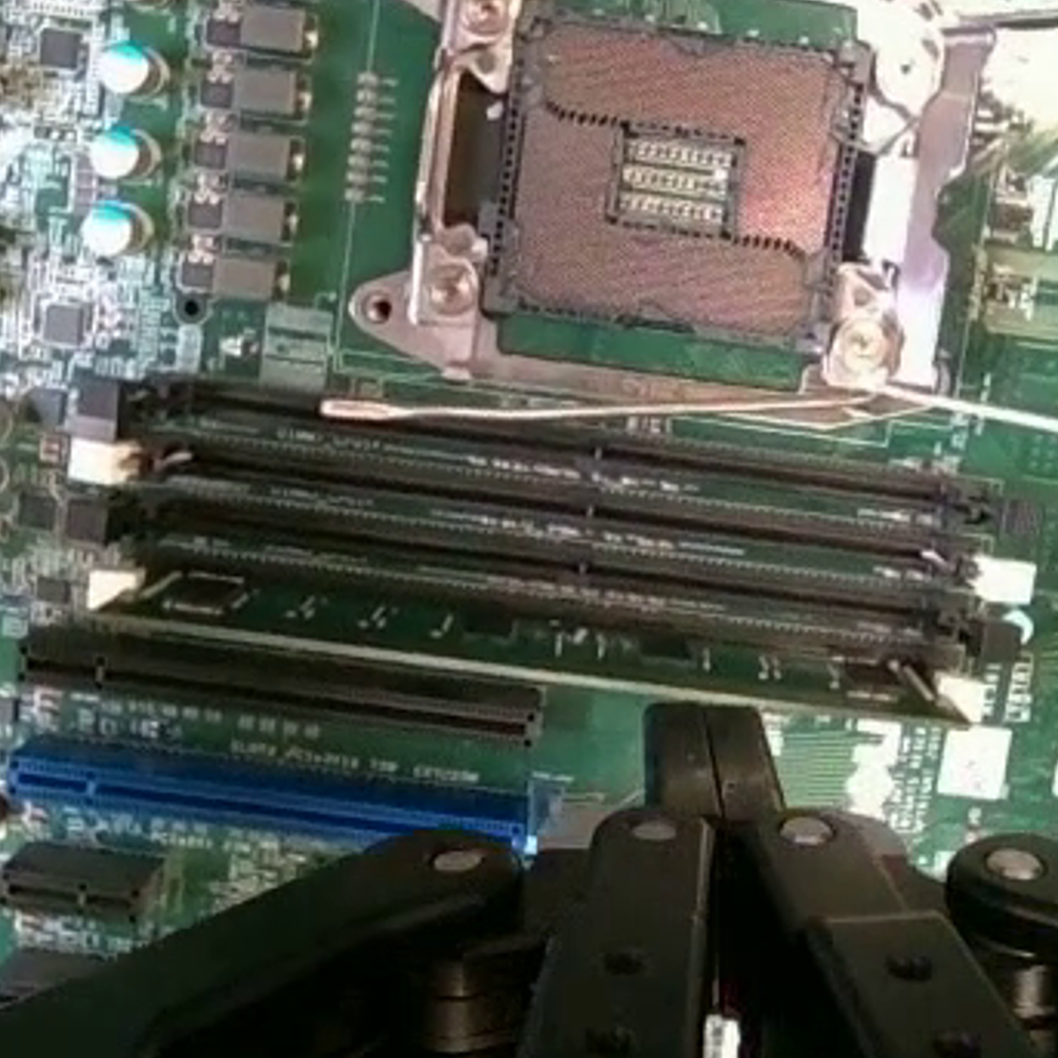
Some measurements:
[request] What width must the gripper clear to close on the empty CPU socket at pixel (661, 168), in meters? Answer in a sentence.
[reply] The empty CPU socket at pixel (661, 168) has a width of 0.058 m.
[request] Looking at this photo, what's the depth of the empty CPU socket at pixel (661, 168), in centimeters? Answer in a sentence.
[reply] From the lens, the empty CPU socket at pixel (661, 168) is about 20.5 cm away.
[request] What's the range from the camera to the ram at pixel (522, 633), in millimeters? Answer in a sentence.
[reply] From the lens, the ram at pixel (522, 633) is about 200 mm away.
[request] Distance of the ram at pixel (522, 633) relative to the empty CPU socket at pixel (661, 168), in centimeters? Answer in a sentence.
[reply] The straight-line distance between the empty CPU socket at pixel (661, 168) and the ram at pixel (522, 633) is 8.1 cm.
